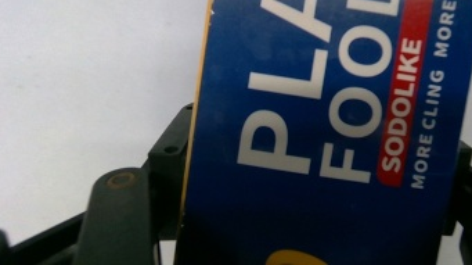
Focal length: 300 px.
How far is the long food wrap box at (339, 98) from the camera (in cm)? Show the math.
Physical size ~ 4.4 cm
Edges: (200, 79), (463, 116)
Size in pixels = sqrt((463 - 200)**2 + (116 - 79)**2) = 266 px
Distance = focal length * physical size / size in pixels = 300 * 4.4 / 266 = 5.0 cm
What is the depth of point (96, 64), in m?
0.11
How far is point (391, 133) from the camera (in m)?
0.05
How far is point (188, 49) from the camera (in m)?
0.11
